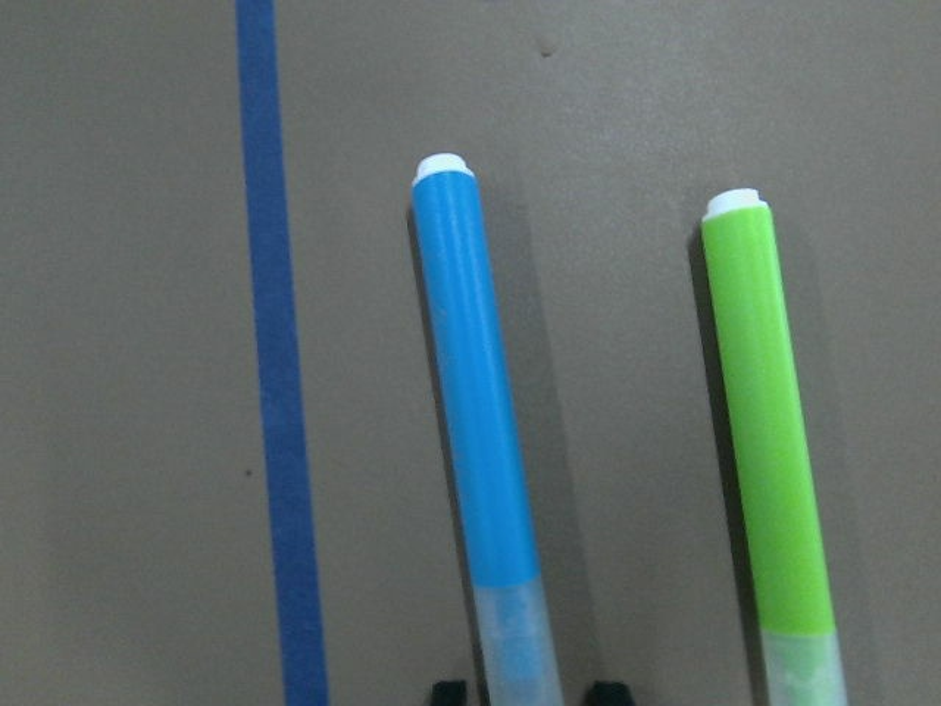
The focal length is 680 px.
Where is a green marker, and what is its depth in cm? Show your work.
Pixel: (772, 459)
Edges: (736, 455), (805, 445)
Span in the image = √((805 − 736)² + (455 − 445)²) = 70 px
Real span ≈ 1.4 cm
Distance = focal length × real span ÷ span in the image = 680 × 1.4 ÷ 70 = 13.6 cm
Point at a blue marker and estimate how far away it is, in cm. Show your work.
Pixel: (521, 668)
Edges: (449, 438), (515, 427)
Span in the image = √((515 − 449)² + (438 − 427)²) = 67 px
Real span ≈ 1.4 cm
Distance = focal length × real span ÷ span in the image = 680 × 1.4 ÷ 67 = 14.2 cm
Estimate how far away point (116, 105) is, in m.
0.174
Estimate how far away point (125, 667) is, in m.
0.154
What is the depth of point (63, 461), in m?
0.161
